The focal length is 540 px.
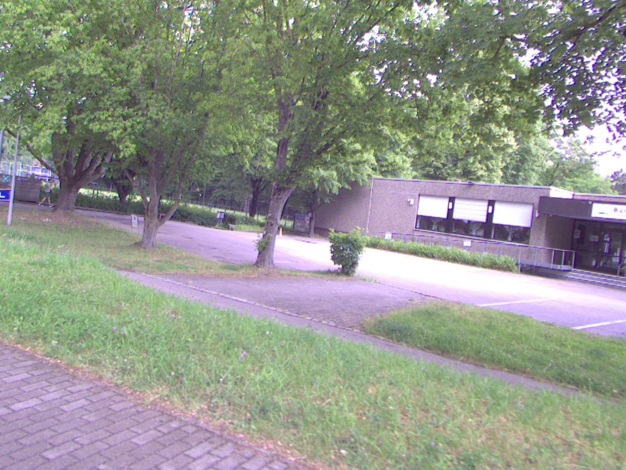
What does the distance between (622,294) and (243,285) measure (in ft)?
55.5

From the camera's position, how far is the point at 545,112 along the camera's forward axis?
393 inches

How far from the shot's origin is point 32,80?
14098mm

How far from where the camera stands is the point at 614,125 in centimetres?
1008

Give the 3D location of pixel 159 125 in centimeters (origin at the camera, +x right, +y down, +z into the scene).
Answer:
(-467, -320, 1615)

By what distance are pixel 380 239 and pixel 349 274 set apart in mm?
17063

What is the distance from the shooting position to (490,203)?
31.1m

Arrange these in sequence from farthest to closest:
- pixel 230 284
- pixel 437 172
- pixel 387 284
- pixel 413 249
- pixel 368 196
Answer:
pixel 437 172 → pixel 368 196 → pixel 413 249 → pixel 387 284 → pixel 230 284

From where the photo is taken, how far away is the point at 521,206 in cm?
2980

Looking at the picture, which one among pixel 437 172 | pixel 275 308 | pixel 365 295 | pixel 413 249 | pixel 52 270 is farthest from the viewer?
pixel 437 172

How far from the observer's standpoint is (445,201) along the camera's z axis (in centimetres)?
3334

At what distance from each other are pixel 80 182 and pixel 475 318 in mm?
19122

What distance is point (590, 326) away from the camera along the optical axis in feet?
47.0

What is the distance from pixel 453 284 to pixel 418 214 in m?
15.1

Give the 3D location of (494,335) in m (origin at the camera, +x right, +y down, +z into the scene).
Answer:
(3.59, 1.92, 11.15)

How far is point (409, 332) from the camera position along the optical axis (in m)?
10.4

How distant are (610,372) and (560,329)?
3451 mm

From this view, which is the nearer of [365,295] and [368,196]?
[365,295]

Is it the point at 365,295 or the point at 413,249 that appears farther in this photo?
the point at 413,249

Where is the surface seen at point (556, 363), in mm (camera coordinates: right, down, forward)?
(4095, 2076, 9570)

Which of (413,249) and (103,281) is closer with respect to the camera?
(103,281)

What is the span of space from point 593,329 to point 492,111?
7138 mm

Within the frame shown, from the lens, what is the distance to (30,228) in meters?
18.7
